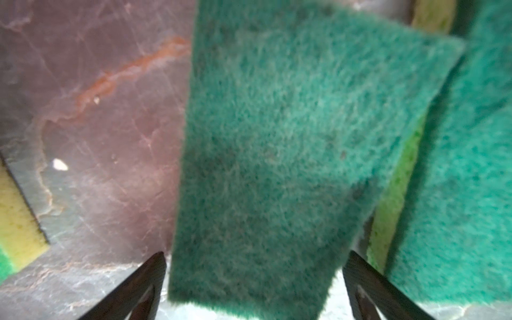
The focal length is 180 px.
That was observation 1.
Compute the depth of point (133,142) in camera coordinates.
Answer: Somewhere near 7.9 cm.
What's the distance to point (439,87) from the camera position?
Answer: Roughly 5.3 cm.
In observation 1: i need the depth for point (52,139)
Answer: Close to 8.0 cm.
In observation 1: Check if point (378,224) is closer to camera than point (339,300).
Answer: Yes.
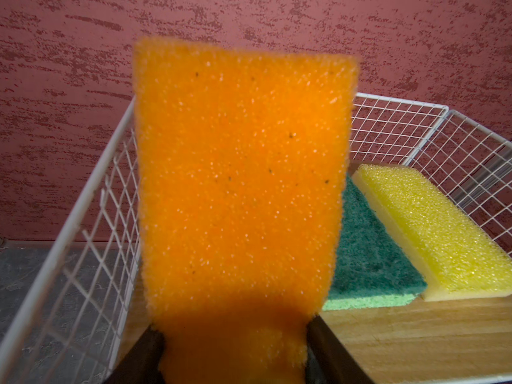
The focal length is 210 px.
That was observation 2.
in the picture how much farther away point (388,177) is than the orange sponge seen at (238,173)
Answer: by 14.8 cm
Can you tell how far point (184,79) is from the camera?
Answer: Looks like 5.9 cm.
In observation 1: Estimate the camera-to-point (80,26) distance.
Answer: Approximately 6.5 cm.
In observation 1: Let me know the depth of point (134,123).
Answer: About 7.6 cm from the camera.
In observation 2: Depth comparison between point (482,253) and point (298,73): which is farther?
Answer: It would be point (482,253).
